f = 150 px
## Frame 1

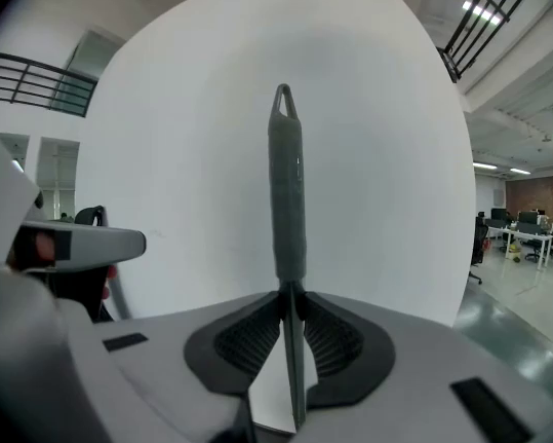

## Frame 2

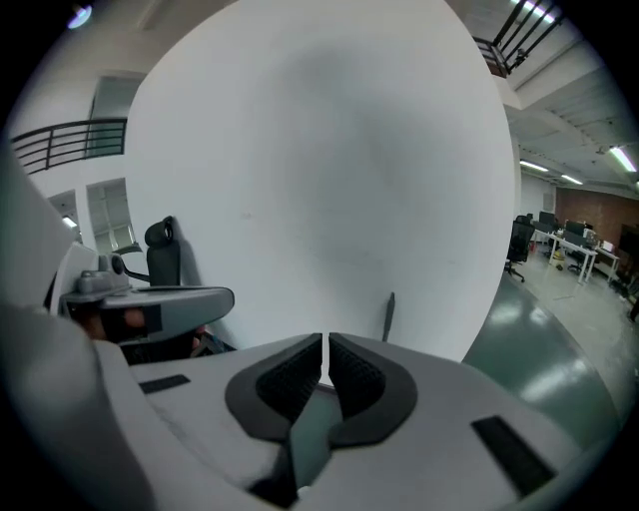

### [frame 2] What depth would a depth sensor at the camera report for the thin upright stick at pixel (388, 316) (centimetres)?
Measured from the camera, the thin upright stick at pixel (388, 316) is 40.9 centimeters away.

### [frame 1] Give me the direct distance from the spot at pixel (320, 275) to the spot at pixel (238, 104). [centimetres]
The Euclidean distance from the spot at pixel (320, 275) to the spot at pixel (238, 104) measures 40.6 centimeters.

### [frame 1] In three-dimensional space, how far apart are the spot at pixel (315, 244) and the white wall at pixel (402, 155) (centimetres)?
Measured point to point, the spot at pixel (315, 244) and the white wall at pixel (402, 155) are 22.9 centimeters apart.

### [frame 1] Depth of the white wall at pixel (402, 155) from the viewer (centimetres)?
From the lens, the white wall at pixel (402, 155) is about 21.0 centimeters away.

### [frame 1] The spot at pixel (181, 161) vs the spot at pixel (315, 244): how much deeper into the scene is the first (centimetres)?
How much farther the spot at pixel (181, 161) is than the spot at pixel (315, 244) from the camera: 8.4 centimeters.

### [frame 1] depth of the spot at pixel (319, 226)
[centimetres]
The camera depth at the spot at pixel (319, 226) is 26.9 centimeters.

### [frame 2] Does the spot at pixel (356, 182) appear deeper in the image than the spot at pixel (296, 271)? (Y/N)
N.

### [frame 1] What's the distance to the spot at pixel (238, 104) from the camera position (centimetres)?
The camera sees the spot at pixel (238, 104) at a depth of 29.4 centimeters.

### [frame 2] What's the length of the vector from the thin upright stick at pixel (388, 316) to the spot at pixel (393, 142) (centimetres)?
Measured point to point, the thin upright stick at pixel (388, 316) and the spot at pixel (393, 142) are 45.4 centimeters apart.

